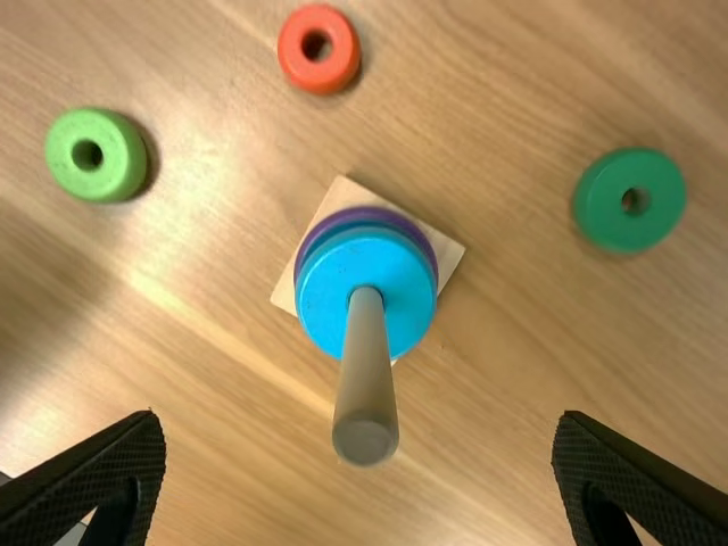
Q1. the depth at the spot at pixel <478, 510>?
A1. 30.6cm.

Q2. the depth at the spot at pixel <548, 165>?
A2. 25.4cm.

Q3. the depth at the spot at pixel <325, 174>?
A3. 25.9cm.

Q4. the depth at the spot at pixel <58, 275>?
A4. 27.7cm.

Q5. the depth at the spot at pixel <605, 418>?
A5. 28.8cm.

